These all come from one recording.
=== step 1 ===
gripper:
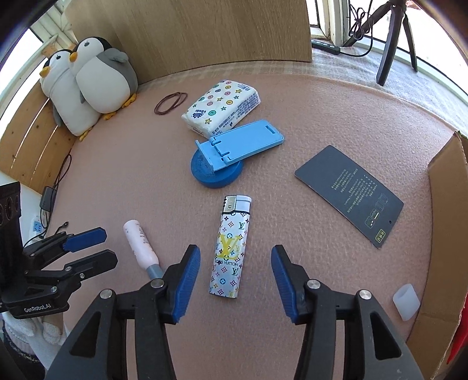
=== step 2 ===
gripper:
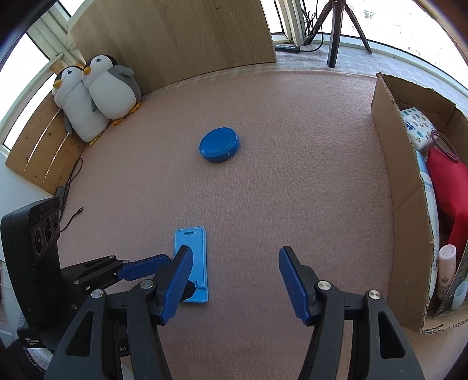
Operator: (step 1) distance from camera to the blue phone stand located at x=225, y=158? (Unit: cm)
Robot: 14.9 cm
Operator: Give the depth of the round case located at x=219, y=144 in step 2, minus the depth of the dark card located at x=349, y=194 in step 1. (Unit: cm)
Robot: 7.9 cm
